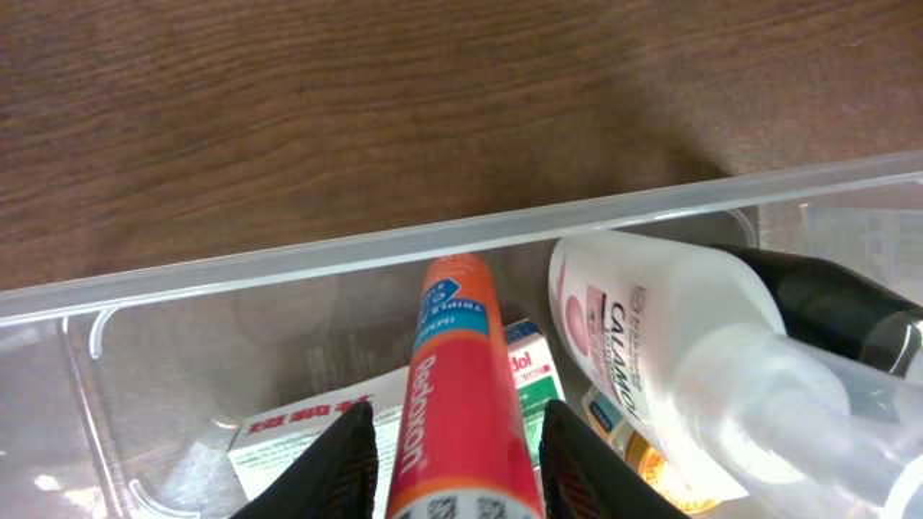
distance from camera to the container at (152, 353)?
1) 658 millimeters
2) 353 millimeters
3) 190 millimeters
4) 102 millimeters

3) 190 millimeters

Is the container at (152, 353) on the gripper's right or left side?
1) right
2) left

2) left

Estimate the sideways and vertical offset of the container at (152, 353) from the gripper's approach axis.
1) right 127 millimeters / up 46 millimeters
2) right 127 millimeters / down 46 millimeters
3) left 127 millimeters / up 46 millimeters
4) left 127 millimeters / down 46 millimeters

4) left 127 millimeters / down 46 millimeters

